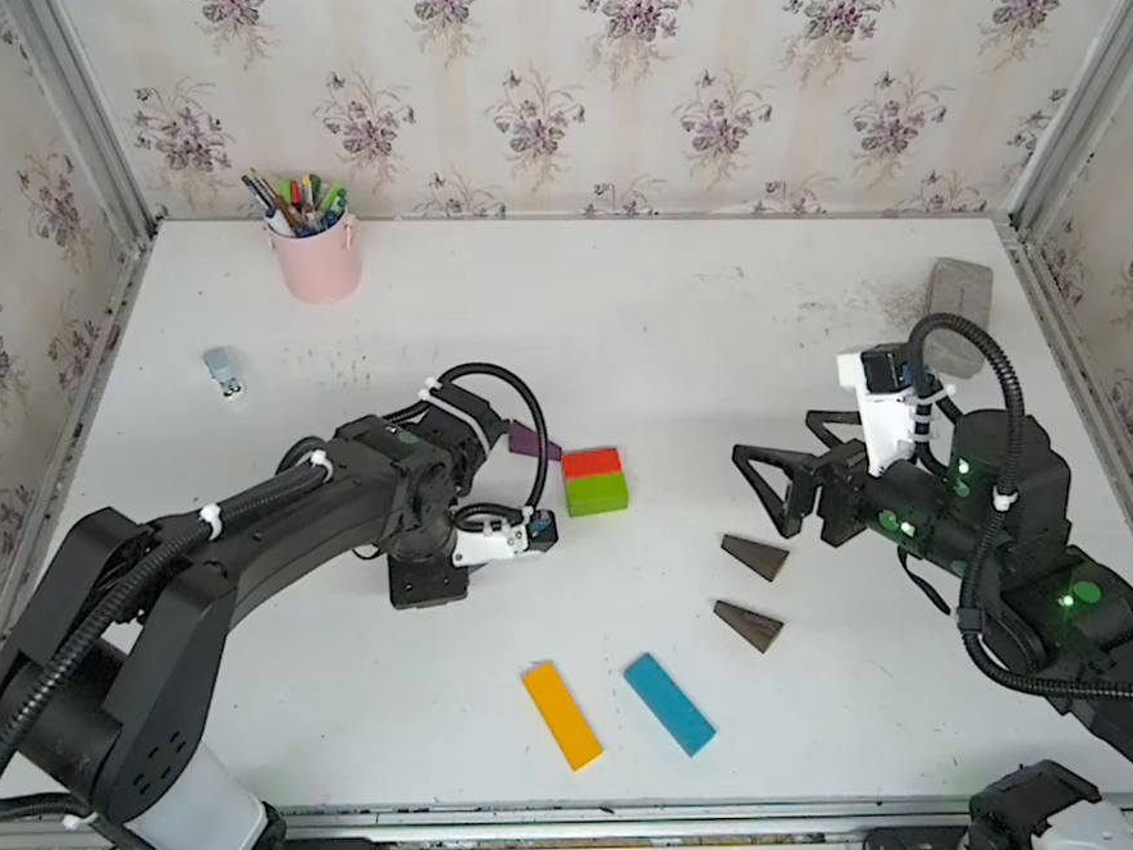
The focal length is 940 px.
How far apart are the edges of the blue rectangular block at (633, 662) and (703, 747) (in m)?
0.09
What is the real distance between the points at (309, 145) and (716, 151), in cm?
51.5
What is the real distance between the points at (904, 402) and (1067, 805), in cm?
29.9
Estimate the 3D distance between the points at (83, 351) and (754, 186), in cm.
86.7
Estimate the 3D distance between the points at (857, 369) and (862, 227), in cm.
60.9
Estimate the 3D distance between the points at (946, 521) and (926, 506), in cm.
1.7
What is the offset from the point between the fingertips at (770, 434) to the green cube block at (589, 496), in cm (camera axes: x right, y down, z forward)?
-14.2, 8.8, 19.1
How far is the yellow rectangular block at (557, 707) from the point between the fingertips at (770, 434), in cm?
31.6
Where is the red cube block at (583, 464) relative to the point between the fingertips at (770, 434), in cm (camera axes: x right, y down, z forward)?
-14.8, 5.8, 20.8
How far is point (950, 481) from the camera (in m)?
0.61
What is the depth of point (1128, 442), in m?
1.07
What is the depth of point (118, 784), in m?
0.44
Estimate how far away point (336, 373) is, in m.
1.07
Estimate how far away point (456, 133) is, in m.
1.17
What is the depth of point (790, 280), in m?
1.17
